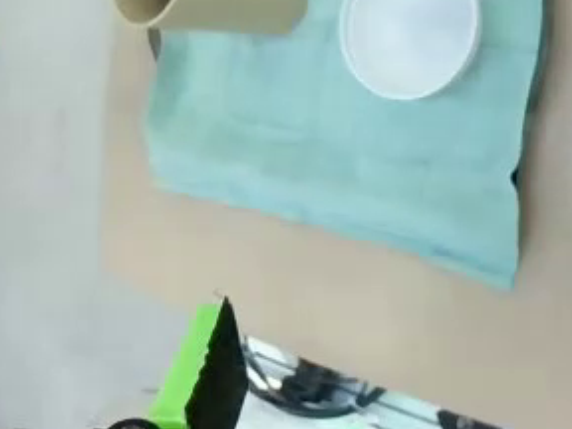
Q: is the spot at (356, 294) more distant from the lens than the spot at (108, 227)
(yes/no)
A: No
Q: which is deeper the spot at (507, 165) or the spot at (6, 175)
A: spot at (6, 175)
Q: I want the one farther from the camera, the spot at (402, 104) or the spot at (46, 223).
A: spot at (46, 223)
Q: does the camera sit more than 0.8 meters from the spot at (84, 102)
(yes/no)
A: Yes
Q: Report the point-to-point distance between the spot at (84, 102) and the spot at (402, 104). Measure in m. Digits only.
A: 1.400
